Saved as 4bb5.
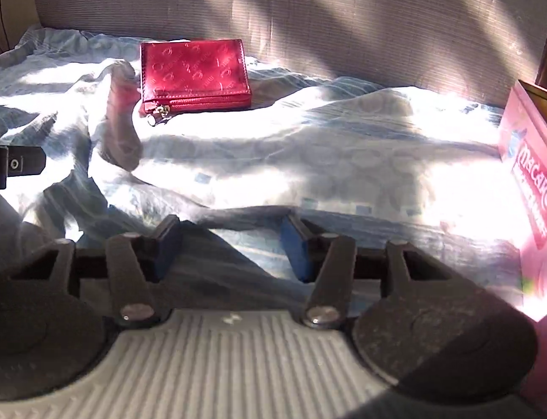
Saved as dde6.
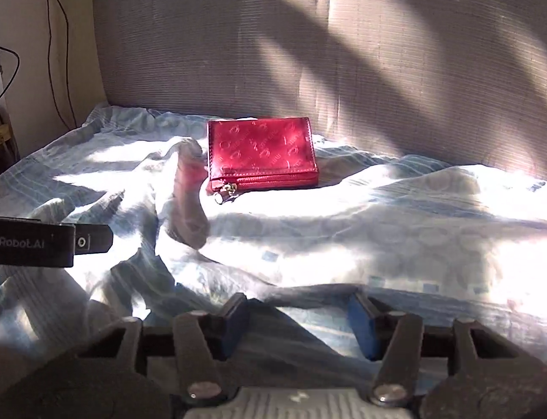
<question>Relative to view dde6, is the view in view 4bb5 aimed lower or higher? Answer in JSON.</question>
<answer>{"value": "lower"}</answer>
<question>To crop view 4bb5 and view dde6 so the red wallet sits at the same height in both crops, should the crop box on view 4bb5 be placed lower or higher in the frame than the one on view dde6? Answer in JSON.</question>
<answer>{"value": "higher"}</answer>
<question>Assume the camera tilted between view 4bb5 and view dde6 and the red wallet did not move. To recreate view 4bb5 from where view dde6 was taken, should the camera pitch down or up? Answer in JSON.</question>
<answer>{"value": "down"}</answer>
